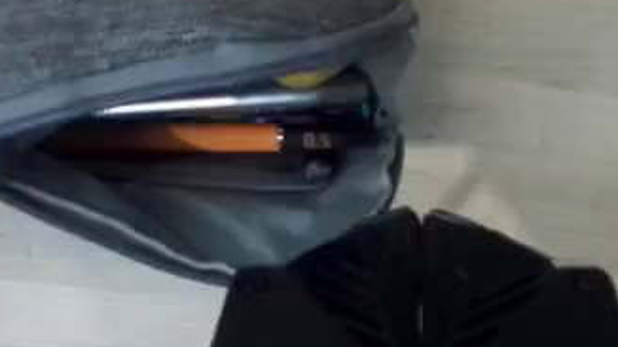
what depth is the spot at column 194, row 264 at
(in m)
0.215 metres
Is the spot at column 95, row 73 located more distant from the camera compared to the spot at column 427, row 86?
No
between the spot at column 410, row 40 and the spot at column 353, row 50 which is further from camera
The spot at column 410, row 40
